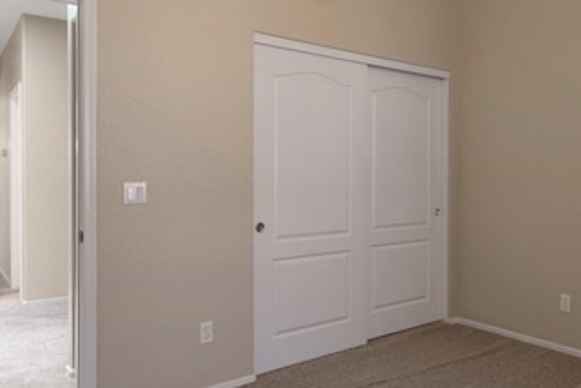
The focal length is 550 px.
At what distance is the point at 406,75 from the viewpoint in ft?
13.5

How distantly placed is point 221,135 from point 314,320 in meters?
1.37

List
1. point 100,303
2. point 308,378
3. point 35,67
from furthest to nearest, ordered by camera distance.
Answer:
point 35,67
point 308,378
point 100,303

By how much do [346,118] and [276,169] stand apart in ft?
2.21

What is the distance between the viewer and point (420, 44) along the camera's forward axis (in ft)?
13.4

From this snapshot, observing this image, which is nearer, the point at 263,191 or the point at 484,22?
the point at 263,191

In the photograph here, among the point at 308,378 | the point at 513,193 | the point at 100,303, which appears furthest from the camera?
the point at 513,193

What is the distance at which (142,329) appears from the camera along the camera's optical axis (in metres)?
2.92

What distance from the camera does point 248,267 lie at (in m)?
3.29

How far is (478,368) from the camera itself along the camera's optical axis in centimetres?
340

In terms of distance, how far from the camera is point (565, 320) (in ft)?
12.1

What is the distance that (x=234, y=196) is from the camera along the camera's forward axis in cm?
321

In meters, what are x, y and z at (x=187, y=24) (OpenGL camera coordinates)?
(-0.53, 0.89, -2.99)

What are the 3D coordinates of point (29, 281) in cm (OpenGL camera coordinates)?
(-237, -81, -545)

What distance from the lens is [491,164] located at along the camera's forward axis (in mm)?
4124

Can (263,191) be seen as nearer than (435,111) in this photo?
Yes

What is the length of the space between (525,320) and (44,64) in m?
4.78

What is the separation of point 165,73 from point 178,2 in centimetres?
38

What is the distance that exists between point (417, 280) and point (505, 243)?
74cm

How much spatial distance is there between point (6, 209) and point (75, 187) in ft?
15.2

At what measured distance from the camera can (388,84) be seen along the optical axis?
4.01 meters

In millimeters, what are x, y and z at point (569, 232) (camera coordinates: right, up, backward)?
(1937, -270, -3647)

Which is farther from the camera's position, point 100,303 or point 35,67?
point 35,67
